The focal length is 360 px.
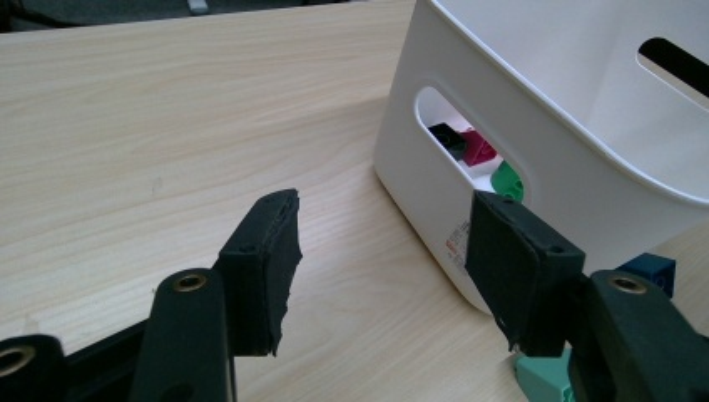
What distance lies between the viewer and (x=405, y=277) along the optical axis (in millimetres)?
252

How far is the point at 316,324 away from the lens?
22.2cm

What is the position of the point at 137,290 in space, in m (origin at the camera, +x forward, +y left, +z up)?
(0.214, 0.129, -0.053)

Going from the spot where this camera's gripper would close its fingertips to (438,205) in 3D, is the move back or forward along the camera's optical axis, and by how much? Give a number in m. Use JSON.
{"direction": "forward", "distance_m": 0.112}

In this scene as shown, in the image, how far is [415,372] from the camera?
0.709 ft

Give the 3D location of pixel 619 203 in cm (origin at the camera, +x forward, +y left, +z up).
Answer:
(13.5, -9.9, -0.1)

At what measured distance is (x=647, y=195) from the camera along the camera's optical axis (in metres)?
0.127

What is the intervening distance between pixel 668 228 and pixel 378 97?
273mm

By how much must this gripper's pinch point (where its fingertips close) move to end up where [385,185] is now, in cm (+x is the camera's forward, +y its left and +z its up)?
(16.7, -1.4, 2.0)

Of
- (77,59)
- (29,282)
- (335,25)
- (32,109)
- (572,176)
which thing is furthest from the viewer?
(335,25)

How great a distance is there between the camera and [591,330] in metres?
0.066

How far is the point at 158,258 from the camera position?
0.748 feet

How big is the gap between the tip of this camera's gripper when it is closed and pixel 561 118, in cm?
8.4

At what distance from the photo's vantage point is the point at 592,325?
64 millimetres

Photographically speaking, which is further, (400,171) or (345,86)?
(345,86)

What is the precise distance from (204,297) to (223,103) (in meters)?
0.291

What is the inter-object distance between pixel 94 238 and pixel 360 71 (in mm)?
284

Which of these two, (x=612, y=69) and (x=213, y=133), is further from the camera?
(x=612, y=69)

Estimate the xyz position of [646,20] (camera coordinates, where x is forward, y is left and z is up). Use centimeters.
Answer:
(30.6, -24.8, 15.3)

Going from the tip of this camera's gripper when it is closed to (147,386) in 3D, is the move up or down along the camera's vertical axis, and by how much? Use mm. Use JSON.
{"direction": "down", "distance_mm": 16}

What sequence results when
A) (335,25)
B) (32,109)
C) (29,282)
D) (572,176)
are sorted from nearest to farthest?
(572,176) → (29,282) → (32,109) → (335,25)

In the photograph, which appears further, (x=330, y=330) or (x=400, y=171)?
(x=400, y=171)

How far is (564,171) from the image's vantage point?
14.7cm

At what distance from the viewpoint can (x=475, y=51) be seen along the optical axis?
16.5 cm

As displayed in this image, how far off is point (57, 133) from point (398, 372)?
29.7 cm

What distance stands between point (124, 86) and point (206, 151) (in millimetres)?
105

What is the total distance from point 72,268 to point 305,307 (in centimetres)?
14.0
